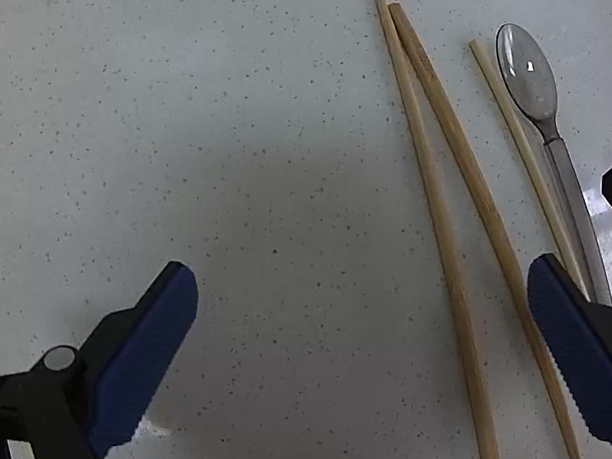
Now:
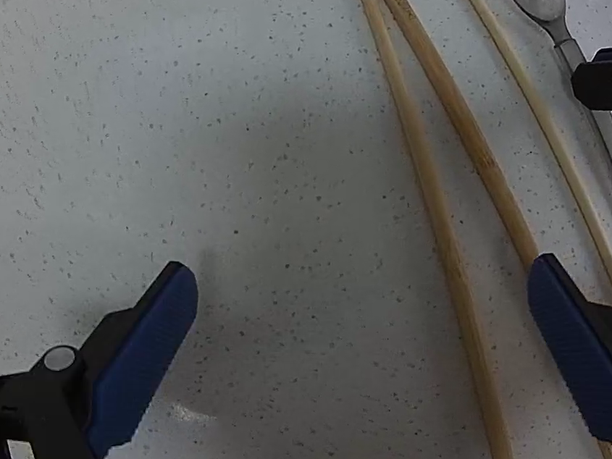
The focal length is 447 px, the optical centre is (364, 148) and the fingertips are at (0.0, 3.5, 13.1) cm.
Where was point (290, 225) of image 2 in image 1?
[322, 249]
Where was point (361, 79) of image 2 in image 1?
[388, 128]
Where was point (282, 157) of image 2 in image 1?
[319, 189]
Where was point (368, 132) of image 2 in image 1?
[392, 174]
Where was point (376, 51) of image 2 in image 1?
[401, 105]
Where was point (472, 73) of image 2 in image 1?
[478, 130]
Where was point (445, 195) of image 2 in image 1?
[453, 231]
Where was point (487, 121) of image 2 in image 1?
[489, 172]
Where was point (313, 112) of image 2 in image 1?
[347, 153]
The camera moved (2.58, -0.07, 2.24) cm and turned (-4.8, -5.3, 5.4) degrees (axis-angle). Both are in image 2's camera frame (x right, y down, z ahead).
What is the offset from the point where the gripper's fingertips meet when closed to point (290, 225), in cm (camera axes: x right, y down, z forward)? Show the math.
In image 1: (322, 249)
Lens distortion: small
Corrected for the turn = (322, 249) rotated by (4.8, 5.3, -5.4) degrees = (372, 212)
Parallax in x = 372 − 290 = 82 px
Pixels from centre = 372 − 364 = 8 px
Depth = (focal length × move right − pixels from centre × move ahead) / parallax = (447 × 2.58 − 8 × 2.24) / 82 = (1153.26 − 17.92) / 82 = 1135.34 / 82 = 13.8 cm
Right of the camera = (x − centre x) × depth / focal length = (290 − 364) × 13.8 / 447 = -2.3 cm
Down from the camera = (y − centre y) × depth / focal length = (225 − 148) × 13.8 / 447 = 2.4 cm
Offset = (right, down, depth) − fingertips = (-2.3, 2.4, 13.8) − (0.0, 3.5, 13.1) = (-2.3, -1.1, 0.7) cm
If I closed now, would that point be between the fingertips? maybe
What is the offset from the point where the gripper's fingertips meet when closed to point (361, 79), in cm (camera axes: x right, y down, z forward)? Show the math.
In image 1: (388, 128)
Lens distortion: small
Corrected for the turn = (388, 128) rotated by (4.8, 5.3, -5.4) degrees = (426, 86)
Parallax in x = 426 − 361 = 65 px
Pixels from centre = 426 − 364 = 62 px
Depth = (focal length × move right − pixels from centre × move ahead) / parallax = (447 × 2.58 − 62 × 2.24) / 65 = (1153.26 − 138.88) / 65 = 1014.38 / 65 = 15.6 cm
Right of the camera = (x − centre x) × depth / focal length = (361 − 364) × 15.6 / 447 = -0.1 cm
Down from the camera = (y − centre y) × depth / focal length = (79 − 148) × 15.6 / 447 = -2.4 cm
Offset = (right, down, depth) − fingertips = (-0.1, -2.4, 15.6) − (0.0, 3.5, 13.1) = (-0.1, -5.9, 2.5) cm
If I closed now, would that point be between the fingertips? no
